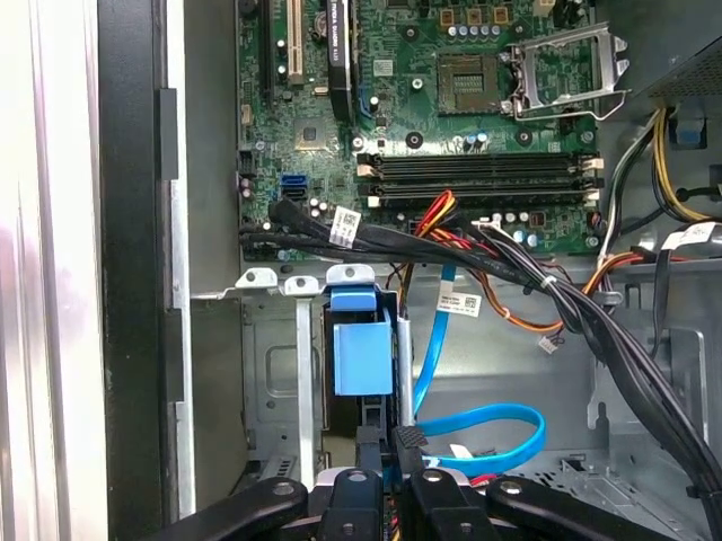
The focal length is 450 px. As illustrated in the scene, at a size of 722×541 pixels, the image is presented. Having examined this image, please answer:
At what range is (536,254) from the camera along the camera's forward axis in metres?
0.305

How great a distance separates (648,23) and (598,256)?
13.9cm

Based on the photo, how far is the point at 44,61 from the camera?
1.066 feet

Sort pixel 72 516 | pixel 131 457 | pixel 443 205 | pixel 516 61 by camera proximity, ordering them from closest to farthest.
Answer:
pixel 131 457 → pixel 443 205 → pixel 516 61 → pixel 72 516

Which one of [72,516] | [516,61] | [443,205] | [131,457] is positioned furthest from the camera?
[72,516]

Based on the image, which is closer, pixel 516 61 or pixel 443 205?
pixel 443 205

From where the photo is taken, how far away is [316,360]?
171 millimetres

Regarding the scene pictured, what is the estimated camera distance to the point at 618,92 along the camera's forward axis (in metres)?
0.279

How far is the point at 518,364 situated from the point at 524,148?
0.151 metres

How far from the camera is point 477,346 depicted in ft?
1.042

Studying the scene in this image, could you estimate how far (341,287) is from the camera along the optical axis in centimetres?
16.5

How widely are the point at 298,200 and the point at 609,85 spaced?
0.697 feet

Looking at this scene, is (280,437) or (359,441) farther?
(280,437)

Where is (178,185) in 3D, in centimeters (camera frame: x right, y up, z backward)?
(-6.2, 3.1, -15.4)

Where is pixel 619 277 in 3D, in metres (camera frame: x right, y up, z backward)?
(0.162, -0.002, -0.276)

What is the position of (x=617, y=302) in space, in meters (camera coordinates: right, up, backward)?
(0.157, -0.017, -0.270)

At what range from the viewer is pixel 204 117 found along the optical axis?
0.235m

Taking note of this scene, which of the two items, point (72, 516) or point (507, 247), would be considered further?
point (72, 516)

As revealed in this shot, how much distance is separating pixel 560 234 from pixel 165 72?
10.12 inches

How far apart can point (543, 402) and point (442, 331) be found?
0.371ft

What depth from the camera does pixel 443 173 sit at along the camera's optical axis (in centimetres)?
29.8

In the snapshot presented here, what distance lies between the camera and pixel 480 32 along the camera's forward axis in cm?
30.6

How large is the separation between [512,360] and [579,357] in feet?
0.156
